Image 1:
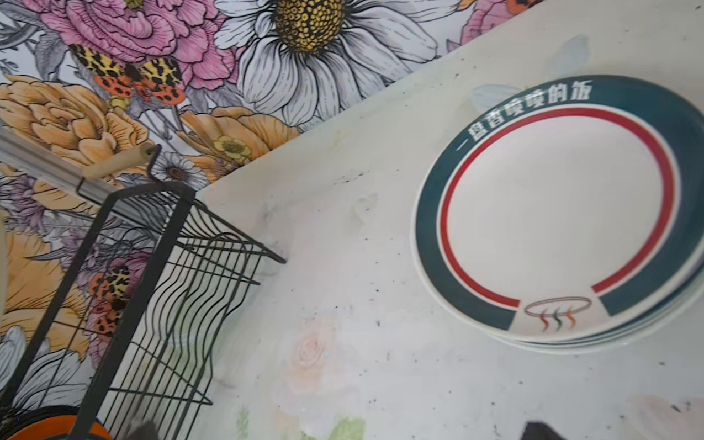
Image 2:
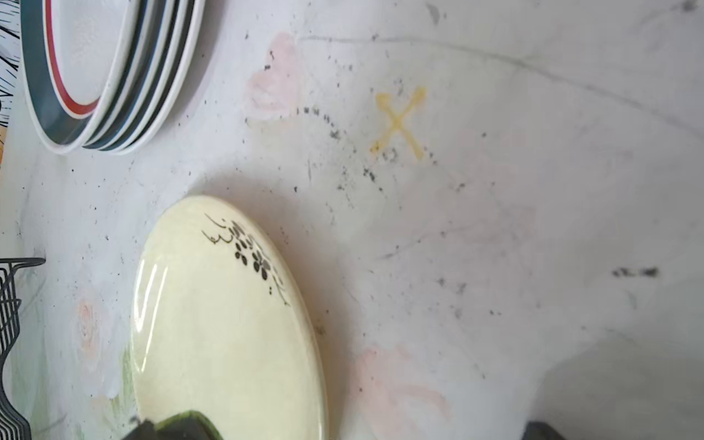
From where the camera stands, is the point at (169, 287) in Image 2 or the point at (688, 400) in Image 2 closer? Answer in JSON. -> {"value": "point at (688, 400) in Image 2"}
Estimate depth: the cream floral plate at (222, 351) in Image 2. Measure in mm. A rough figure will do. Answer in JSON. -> {"value_mm": 181}
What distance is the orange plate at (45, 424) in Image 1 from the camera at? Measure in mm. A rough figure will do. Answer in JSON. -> {"value_mm": 450}
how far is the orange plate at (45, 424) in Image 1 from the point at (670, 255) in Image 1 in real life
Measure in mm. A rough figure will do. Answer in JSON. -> {"value_mm": 651}
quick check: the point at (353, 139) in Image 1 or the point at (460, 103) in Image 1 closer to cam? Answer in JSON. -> {"value": "point at (460, 103) in Image 1"}
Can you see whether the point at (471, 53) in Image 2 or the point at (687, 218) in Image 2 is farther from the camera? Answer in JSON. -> {"value": "point at (471, 53) in Image 2"}
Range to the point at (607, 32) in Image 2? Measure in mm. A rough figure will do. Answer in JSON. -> {"value_mm": 91}
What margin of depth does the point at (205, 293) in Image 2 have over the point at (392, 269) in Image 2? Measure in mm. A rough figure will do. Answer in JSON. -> {"value_mm": 64}
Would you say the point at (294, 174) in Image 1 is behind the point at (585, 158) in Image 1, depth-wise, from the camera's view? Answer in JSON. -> {"value": true}
